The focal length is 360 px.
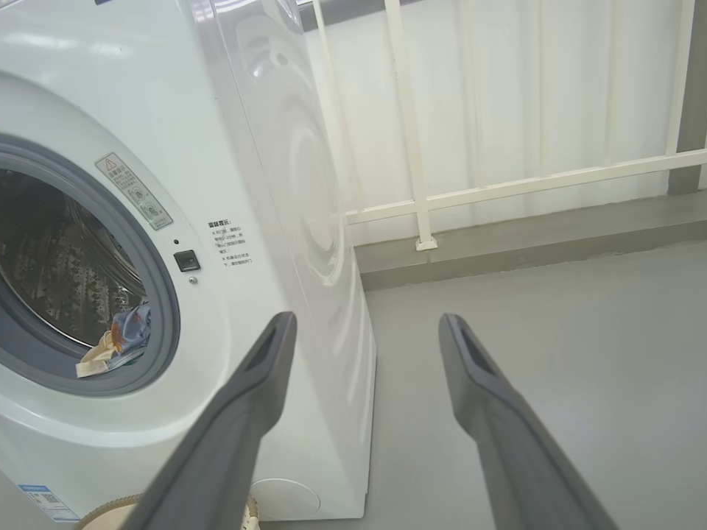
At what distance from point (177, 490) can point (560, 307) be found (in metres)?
1.061

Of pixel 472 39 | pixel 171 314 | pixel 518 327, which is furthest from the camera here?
pixel 472 39

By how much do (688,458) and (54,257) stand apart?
116.5 cm

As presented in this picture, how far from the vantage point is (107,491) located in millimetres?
548

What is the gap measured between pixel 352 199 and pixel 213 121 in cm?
105.7

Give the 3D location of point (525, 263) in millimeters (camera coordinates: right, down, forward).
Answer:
(551, -4, 1173)

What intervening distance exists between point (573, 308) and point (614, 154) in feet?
2.046

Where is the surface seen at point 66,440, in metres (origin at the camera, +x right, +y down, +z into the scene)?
(-0.423, 0.258, 0.500)

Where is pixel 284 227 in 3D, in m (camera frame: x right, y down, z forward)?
(-0.078, -0.042, 0.405)

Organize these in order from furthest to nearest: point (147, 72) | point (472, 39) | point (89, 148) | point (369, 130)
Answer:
point (369, 130)
point (472, 39)
point (89, 148)
point (147, 72)

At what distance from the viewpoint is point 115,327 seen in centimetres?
52.3

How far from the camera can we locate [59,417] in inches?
19.93

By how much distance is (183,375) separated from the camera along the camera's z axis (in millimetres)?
453

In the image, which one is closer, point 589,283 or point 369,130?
point 589,283

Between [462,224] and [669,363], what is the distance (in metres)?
0.823

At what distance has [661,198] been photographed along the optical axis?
1262mm

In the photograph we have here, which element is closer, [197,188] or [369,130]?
[197,188]

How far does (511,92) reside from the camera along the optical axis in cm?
118.6

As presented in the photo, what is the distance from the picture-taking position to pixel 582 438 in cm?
59.0

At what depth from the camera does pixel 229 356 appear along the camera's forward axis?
1.334 feet

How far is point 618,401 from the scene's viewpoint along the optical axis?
2.099 ft

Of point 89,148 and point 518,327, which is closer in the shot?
point 89,148

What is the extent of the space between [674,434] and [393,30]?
1.197 m
